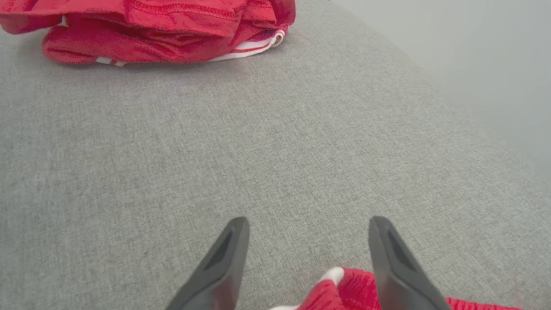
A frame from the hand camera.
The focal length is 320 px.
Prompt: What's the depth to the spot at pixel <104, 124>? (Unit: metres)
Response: 0.210 m.

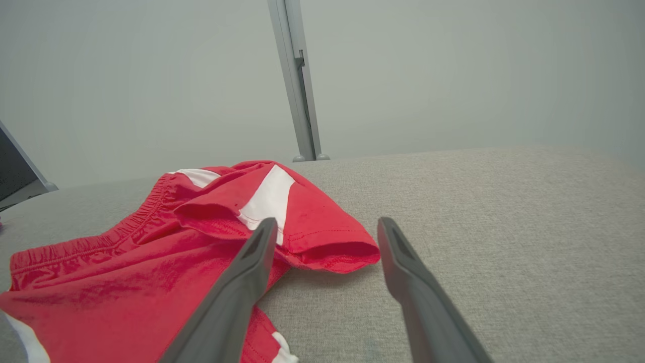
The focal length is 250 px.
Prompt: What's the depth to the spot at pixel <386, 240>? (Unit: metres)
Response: 0.091 m.

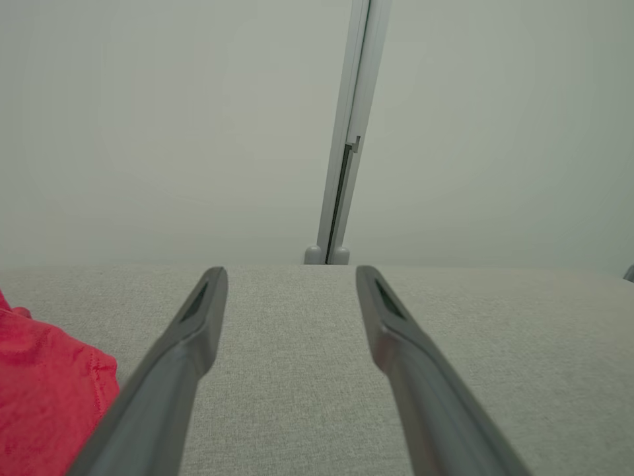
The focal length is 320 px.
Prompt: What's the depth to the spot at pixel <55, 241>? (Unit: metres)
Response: 0.651 m.

